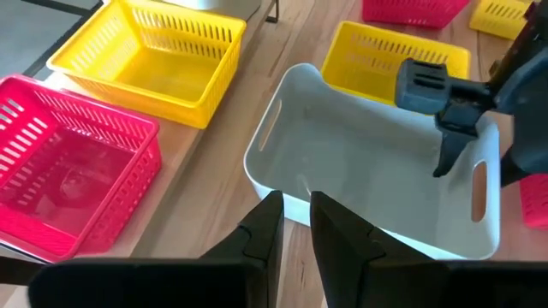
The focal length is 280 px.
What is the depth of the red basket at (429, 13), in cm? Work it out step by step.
Physical span ~ 12.9 cm
Opposite edges: (362, 14), (456, 14)
Span in the image = 456 - 362 = 94 px
Distance = focal length * physical span / span in the image = 280 * 12.9 / 94 = 38.4 cm
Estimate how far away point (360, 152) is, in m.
0.316
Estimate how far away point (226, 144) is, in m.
0.322
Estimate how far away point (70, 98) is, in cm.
25.4
